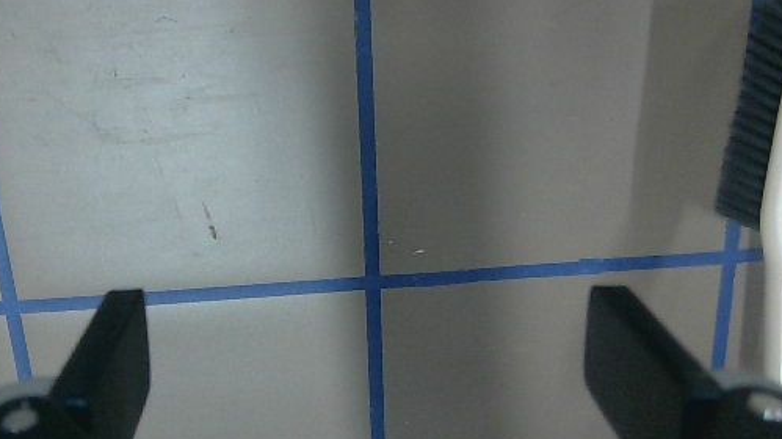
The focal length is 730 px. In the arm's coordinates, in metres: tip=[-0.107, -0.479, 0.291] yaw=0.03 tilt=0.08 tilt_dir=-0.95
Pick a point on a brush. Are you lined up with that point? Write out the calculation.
Brush: pixel (760, 195)
Spot straight below the gripper: (324, 54)
Gap right in the image ~ 0.281 m
Gap up in the image ~ -0.097 m
Image right, in the arm's axes = (cos(yaw), sin(yaw)) = (cos(0.03), sin(0.03)) = (1.000, 0.030)
Image up, in the arm's axes = (-sin(yaw), cos(yaw)) = (-0.030, 1.000)
Move = gap right * image right + gap up * image up = 0.281 * (1.000, 0.030) + (-0.097) * (-0.030, 1.000) = (0.284, -0.089) m
Goal = tip + move = (-0.107, -0.479) + (0.284, -0.089) = (0.177, -0.568) m
Length of the move = sqrt(0.284**2 + (-0.089)**2) = 0.298 m
Lined up (within 0.02 m)? 0.298 >= 0.02, so no
